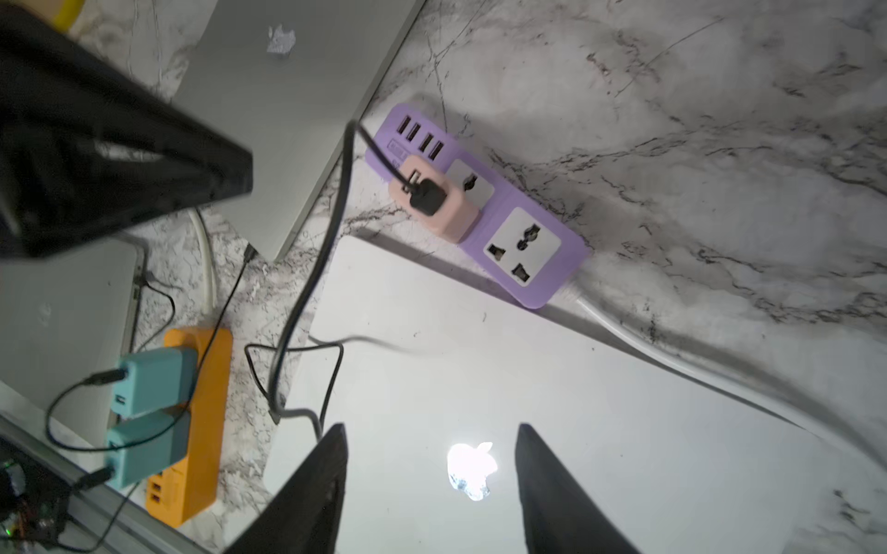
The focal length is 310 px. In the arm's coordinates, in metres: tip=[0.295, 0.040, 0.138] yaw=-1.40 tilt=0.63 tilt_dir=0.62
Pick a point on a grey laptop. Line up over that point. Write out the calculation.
Grey laptop: pixel (287, 95)
Spot straight below the gripper: (486, 368)
Gap right in the image ≈ -0.177 m
Gap up in the image ≈ 0.212 m
Image right, in the arm's axes = (cos(yaw), sin(yaw)) = (cos(-1.40), sin(-1.40)) = (0.170, -0.985)
Image up, in the arm's axes = (-sin(yaw), cos(yaw)) = (0.985, 0.170)
Move = gap right × image right + gap up × image up = -0.177 × (0.170, -0.985) + 0.212 × (0.985, 0.170) = (0.179, 0.210) m
New position = tip + move = (0.295, 0.040) + (0.179, 0.210) = (0.474, 0.250) m
Distance to move = √(0.179² + 0.210²) = 0.276 m
Lined up before the move (within 0.02 m)? 0.276 ≥ 0.02, so no
